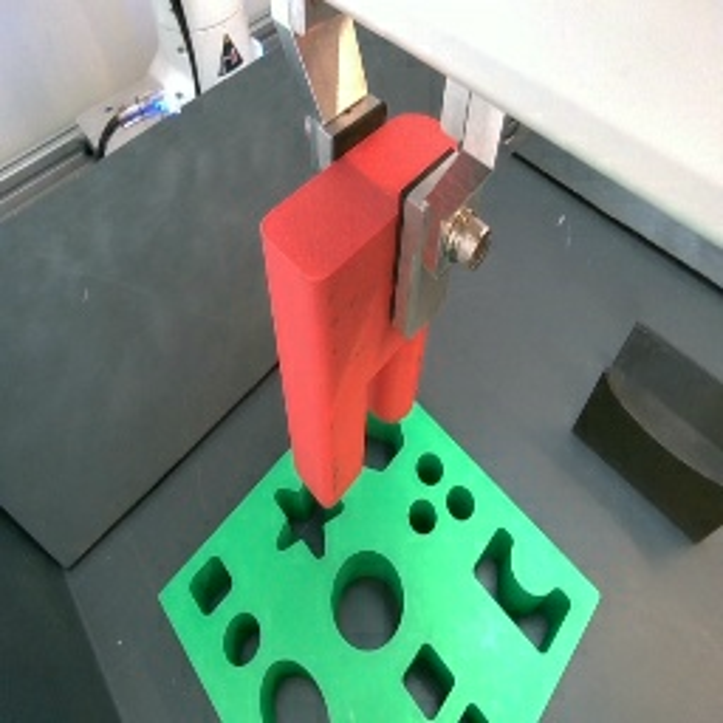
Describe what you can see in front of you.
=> My gripper is holding a red, two-pronged object above a green board with holes cut in various shapes, including a star and circles. A dark block with a curved cut-out lies to the right on the grey surface. Part of a white robot or machine is visible at the top left, behind a grey panel.
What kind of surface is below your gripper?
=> It's a flat, dark grey surface with a matching grey panel along one side.
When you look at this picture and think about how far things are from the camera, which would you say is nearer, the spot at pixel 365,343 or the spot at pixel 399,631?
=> The spot at pixel 365,343 sits closer.
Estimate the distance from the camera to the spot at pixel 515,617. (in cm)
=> 35.0 centimeters.
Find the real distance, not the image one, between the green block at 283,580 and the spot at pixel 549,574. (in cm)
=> Looks like 19.5 centimeters.
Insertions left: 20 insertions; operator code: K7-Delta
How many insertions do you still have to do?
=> I have 20 insertions left to do.
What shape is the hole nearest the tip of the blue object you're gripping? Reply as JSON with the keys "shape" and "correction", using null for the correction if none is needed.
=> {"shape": "star", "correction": "The object in the gripper is red, not blue."}
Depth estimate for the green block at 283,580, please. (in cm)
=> Somewhere near 32.9 centimeters.
